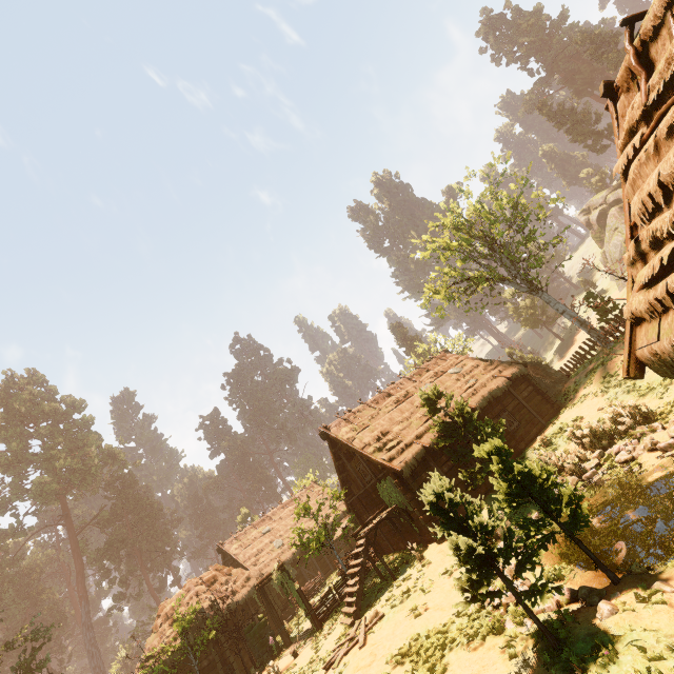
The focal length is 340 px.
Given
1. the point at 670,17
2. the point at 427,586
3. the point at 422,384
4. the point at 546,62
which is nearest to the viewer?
the point at 670,17

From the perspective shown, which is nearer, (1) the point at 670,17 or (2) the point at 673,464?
(1) the point at 670,17

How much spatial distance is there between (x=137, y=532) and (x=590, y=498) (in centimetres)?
6396

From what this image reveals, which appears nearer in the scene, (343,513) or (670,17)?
(670,17)

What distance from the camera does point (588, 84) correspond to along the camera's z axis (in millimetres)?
58969

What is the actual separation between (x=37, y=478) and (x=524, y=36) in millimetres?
108243

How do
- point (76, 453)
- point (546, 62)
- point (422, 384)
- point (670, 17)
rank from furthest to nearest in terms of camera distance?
point (546, 62) → point (76, 453) → point (422, 384) → point (670, 17)

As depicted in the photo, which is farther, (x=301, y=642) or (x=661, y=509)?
(x=301, y=642)

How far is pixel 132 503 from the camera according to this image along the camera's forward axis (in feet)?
180

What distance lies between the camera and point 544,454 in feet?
49.6

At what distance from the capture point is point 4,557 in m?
50.3

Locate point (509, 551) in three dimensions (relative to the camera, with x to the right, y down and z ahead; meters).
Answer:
(3.35, 4.17, 6.55)

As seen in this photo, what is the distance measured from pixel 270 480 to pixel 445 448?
59.6 metres

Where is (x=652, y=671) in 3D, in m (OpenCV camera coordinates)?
(4.65, 4.93, 4.96)

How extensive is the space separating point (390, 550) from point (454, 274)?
1858 centimetres

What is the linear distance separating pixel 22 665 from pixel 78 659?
64.8m

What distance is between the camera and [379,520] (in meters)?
16.0

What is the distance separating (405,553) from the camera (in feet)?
56.3

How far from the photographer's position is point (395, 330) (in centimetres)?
6369

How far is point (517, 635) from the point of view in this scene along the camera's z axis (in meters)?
7.49

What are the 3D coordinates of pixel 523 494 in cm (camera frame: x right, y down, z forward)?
(465, 392, 838)

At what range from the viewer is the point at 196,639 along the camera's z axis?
63.3 ft

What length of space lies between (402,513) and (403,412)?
5.74m
